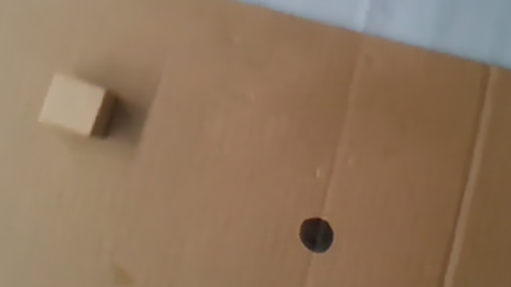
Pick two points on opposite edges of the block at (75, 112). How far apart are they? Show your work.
True span ≈ 2.8 cm
Edges: (70, 130), (86, 83)
Apparent span = √((86 - 70)² + (130 - 83)²) = 50 px
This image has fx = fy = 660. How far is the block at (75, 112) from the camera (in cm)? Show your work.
Depth = focal length · true span / apparent span = 660 · 2.8 / 50 = 37.0 cm
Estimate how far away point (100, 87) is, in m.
0.408
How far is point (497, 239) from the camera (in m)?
0.422
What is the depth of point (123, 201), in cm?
40.7
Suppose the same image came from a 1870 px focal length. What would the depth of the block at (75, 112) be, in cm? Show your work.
Depth = focal length · true span / apparent span = 1870 · 2.8 / 50 = 104.7 cm
